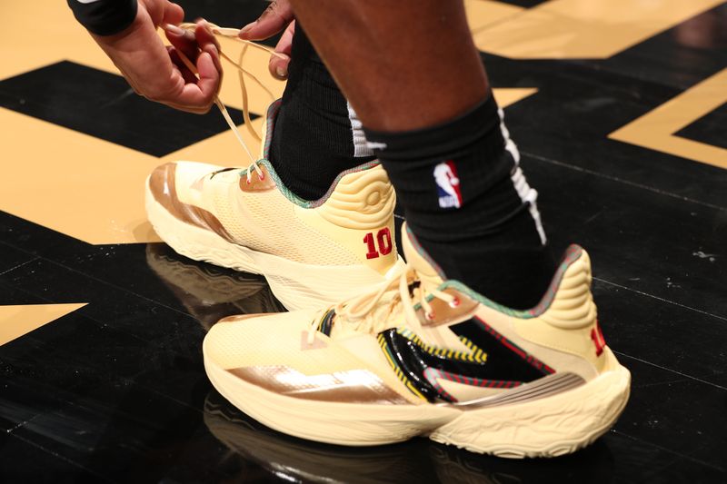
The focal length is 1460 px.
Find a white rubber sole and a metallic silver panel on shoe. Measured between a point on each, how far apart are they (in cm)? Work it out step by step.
White rubber sole: at (443, 421), depth ≈ 105.5 cm
Metallic silver panel on shoe: at (322, 385), depth ≈ 108.0 cm
Offset in the image plane ≈ 9.1 cm
Depth offset = 108.0 − 105.5 = 2.5 cm
Straight-line distance = √(offset in the image plane² + depth offset²) = √(9.1² + 2.5²) = 9.4 cm
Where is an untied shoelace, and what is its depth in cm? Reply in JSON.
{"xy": [243, 87], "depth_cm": 135.0}
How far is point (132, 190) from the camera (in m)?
1.521
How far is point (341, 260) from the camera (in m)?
1.241
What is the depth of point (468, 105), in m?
0.955
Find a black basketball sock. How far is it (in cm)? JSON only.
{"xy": [472, 204], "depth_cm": 97.7}
